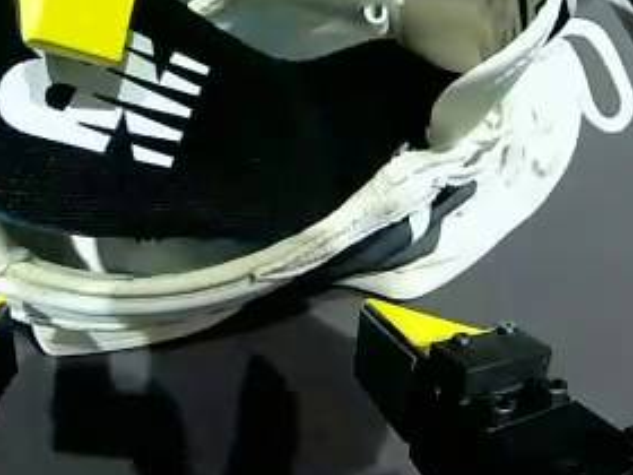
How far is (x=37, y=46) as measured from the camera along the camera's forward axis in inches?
2.25

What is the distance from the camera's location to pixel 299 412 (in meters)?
0.197

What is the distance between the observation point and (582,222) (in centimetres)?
26.1

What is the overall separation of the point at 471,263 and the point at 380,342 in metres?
0.116

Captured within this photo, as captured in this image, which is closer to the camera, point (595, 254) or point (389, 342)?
point (389, 342)

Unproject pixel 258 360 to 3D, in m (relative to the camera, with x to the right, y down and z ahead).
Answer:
(-0.022, 0.053, 0.198)

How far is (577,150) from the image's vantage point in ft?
0.905

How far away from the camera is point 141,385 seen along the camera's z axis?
183mm

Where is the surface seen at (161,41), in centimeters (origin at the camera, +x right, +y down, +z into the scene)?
(-3.1, -4.0, 8.9)

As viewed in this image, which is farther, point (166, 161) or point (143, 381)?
point (143, 381)

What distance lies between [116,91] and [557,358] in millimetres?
250

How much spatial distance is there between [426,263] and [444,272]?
21 mm

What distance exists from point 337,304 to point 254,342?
0.132 feet

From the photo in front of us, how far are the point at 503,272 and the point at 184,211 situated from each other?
0.636ft

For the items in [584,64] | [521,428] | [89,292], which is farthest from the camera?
[584,64]

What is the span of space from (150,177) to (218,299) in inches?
1.70

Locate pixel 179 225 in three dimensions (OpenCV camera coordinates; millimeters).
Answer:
(-27, -2, 91)

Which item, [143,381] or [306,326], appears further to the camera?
[306,326]

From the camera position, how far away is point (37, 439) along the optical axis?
0.538ft

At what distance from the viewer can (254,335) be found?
0.201 metres

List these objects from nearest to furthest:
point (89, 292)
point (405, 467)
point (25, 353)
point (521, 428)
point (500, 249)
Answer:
point (521, 428) < point (89, 292) < point (25, 353) < point (405, 467) < point (500, 249)

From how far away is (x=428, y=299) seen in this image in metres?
0.224

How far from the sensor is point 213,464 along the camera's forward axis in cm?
18.2
